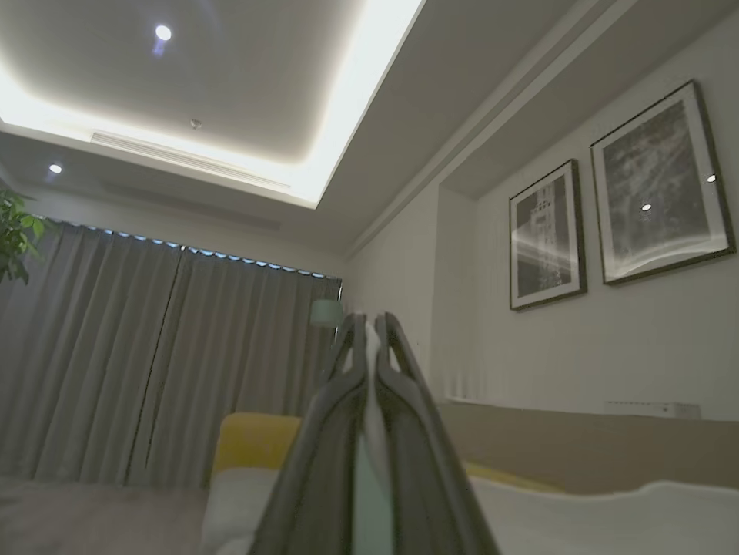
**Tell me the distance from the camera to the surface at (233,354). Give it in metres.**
3.37m

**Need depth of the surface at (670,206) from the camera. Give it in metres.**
1.20m

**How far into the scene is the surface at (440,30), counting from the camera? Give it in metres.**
1.63m

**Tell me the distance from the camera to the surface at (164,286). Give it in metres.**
3.32m

